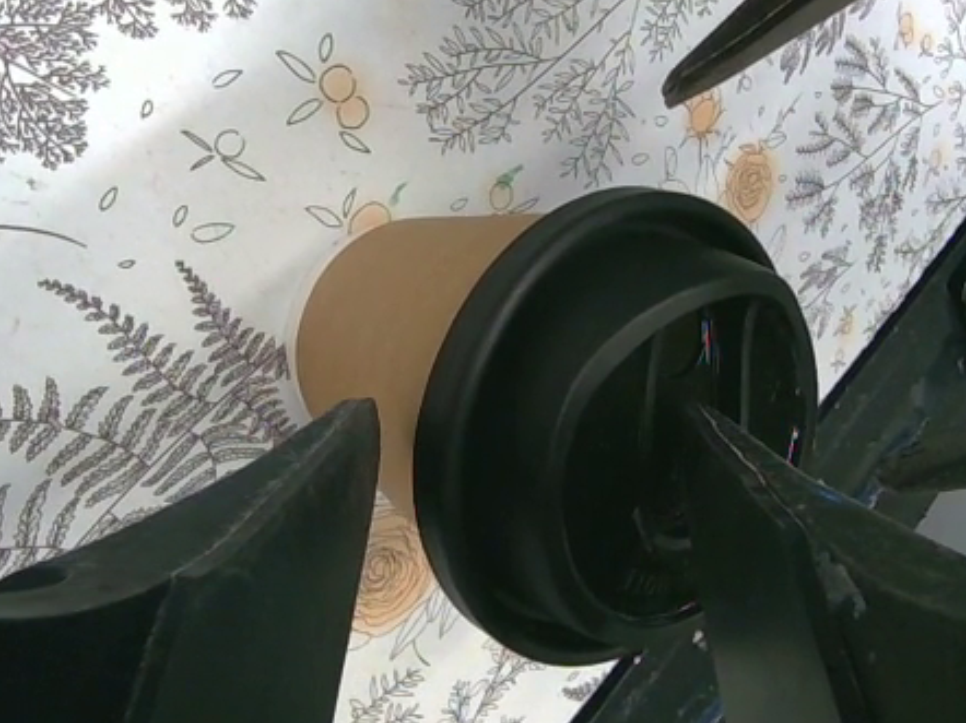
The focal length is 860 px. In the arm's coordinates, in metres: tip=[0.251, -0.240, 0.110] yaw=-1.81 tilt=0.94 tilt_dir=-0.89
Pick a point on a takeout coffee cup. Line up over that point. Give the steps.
Takeout coffee cup: pixel (532, 354)
Going straight down, the gripper lands at: (527, 423)
Error right in the image ≈ -0.009 m
Error up in the image ≈ 0.015 m
Image right, in the arm's axes = (cos(yaw), sin(yaw)) = (cos(-1.81), sin(-1.81)) = (-0.237, -0.972)
Image up, in the arm's axes = (-sin(yaw), cos(yaw)) = (0.972, -0.237)
Move = error right · image right + error up · image up = -0.009 · (-0.237, -0.972) + 0.015 · (0.972, -0.237) = (0.017, 0.005) m
New position = tip + move = (0.251, -0.240) + (0.017, 0.005) = (0.268, -0.235) m
Length of the move = √(0.017² + 0.005²) = 0.018 m
Lined up before moving (within 0.02 m)? 0.018 < 0.02, so yes
